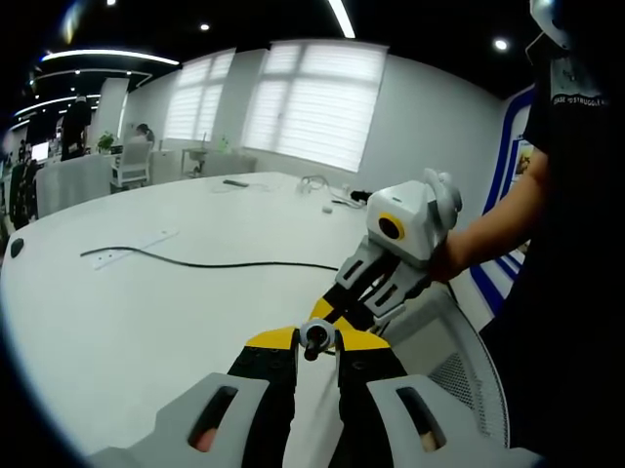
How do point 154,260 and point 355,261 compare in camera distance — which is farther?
point 154,260

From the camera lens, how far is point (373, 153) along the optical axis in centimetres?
213.2

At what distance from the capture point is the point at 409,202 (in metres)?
0.154

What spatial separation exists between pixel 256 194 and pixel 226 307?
873 millimetres

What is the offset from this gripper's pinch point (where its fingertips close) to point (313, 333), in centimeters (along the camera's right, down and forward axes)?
(-0.5, 0.2, 0.3)

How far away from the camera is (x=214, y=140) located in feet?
9.509

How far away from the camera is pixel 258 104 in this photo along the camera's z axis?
97.50 inches

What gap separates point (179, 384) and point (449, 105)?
276.7cm

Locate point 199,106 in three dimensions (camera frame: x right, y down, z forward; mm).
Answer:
(-2157, -2404, 2818)

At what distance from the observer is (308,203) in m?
1.192

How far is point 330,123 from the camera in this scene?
2.248 meters

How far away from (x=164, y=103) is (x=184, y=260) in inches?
207.13

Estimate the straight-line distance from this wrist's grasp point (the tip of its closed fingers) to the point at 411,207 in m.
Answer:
0.114

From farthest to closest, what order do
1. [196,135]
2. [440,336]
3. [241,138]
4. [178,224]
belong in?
1. [196,135]
2. [241,138]
3. [178,224]
4. [440,336]

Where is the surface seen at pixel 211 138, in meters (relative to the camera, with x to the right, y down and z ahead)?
(-1.778, -1.656, 2.903)

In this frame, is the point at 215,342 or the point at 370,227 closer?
the point at 370,227

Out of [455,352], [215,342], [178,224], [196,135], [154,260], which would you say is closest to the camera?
[455,352]

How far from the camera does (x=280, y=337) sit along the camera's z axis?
9.5 cm

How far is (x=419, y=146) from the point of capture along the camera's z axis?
1902 mm

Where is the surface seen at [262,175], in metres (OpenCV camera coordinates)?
(-0.489, -0.557, 1.774)

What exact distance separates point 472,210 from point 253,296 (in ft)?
7.862

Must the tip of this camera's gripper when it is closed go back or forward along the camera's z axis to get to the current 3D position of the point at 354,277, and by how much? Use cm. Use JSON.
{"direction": "forward", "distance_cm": 9.5}

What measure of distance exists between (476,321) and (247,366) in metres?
2.109

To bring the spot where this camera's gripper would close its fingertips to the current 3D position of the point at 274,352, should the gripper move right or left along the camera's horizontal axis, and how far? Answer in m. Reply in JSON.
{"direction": "left", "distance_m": 0.022}

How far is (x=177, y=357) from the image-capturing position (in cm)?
21.5

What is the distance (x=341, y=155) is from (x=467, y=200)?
1.575 meters

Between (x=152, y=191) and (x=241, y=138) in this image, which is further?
(x=241, y=138)
